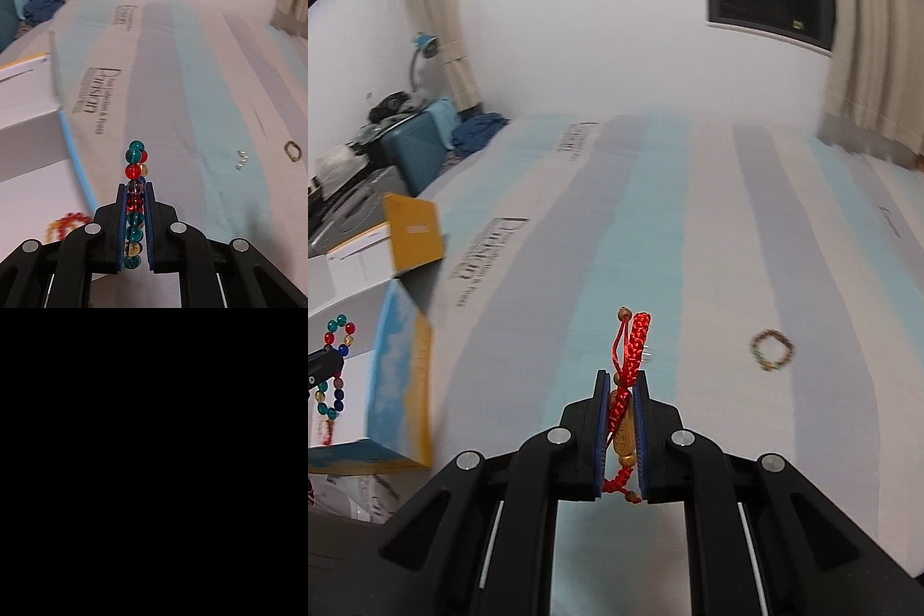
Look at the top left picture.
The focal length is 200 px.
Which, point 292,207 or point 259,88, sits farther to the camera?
point 259,88

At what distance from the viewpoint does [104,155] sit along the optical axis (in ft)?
1.205

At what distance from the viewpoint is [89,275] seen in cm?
5.7

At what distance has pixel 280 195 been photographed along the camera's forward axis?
356 millimetres

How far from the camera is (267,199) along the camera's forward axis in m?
0.349

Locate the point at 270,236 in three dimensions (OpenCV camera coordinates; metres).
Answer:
(0.221, 0.154, 0.308)

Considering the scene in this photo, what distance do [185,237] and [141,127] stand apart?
1.175 ft

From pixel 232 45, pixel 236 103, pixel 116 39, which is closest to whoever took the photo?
pixel 236 103

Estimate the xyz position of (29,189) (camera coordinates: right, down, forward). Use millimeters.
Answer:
(-219, 67, 304)

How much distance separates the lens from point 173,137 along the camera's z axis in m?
0.411

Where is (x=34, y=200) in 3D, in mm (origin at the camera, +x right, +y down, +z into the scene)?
(-201, 83, 296)

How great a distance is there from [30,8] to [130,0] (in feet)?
1.803

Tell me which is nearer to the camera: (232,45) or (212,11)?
(232,45)

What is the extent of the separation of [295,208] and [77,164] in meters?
0.425

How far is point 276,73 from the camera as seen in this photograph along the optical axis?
0.658 metres

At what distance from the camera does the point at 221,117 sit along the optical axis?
46.3cm

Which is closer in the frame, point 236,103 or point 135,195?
point 135,195

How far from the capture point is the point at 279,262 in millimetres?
279

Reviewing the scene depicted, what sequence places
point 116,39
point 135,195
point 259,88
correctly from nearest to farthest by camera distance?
point 135,195 → point 259,88 → point 116,39

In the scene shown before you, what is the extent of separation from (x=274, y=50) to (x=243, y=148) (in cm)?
73.4

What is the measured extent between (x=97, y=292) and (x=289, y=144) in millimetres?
529

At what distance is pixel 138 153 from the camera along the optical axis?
0.122m

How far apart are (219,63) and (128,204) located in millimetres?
667
